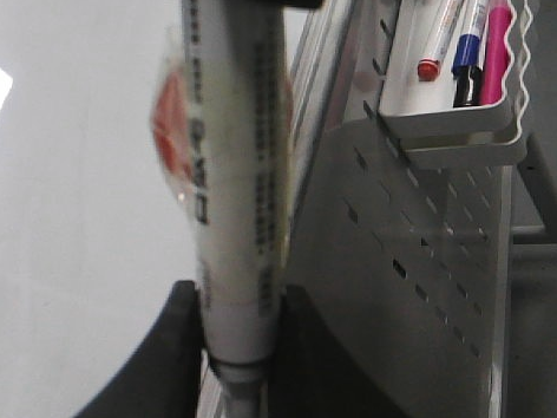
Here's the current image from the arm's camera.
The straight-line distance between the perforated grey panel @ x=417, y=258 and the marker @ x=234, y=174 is 405 mm.
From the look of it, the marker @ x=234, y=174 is 90 mm from the camera.
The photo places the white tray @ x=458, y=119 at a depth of 405 mm.
